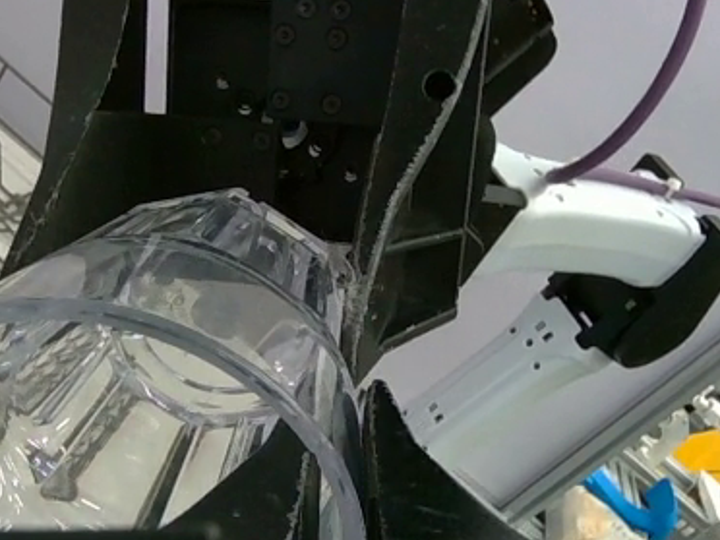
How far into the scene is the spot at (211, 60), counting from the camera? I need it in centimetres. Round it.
That's 23 centimetres.
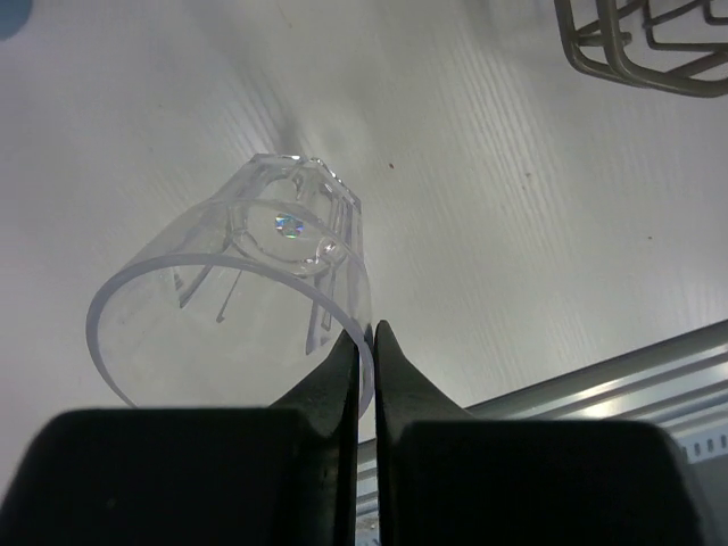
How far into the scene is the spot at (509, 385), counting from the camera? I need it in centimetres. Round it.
That's 35 centimetres.
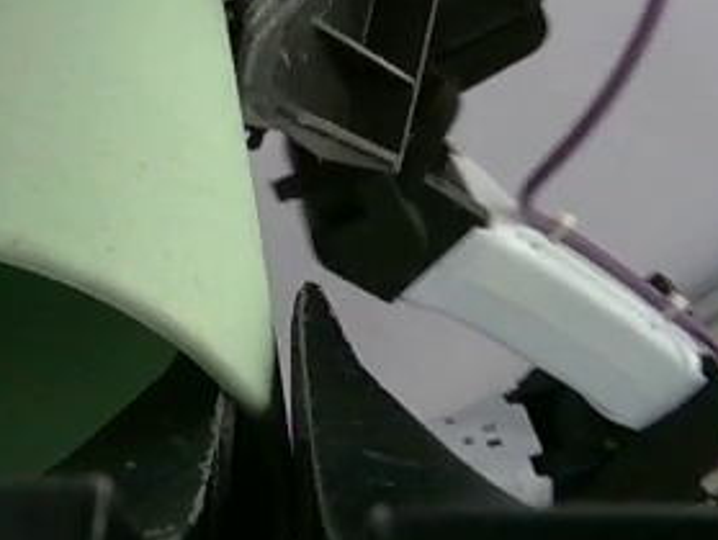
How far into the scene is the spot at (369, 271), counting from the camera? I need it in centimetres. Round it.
That's 41 centimetres.
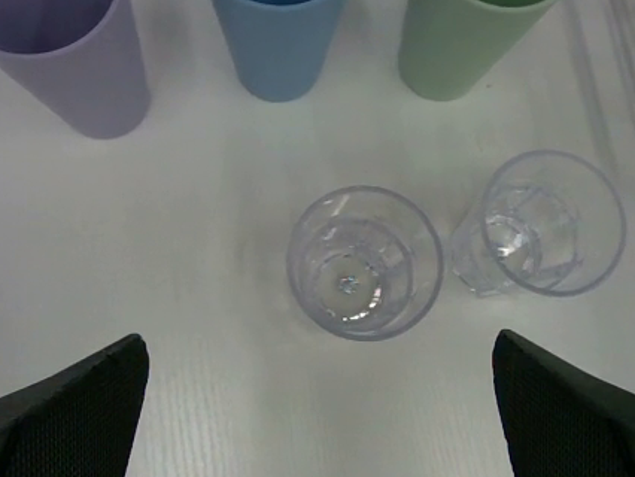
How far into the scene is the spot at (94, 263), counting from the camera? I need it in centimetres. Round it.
That's 38 centimetres.
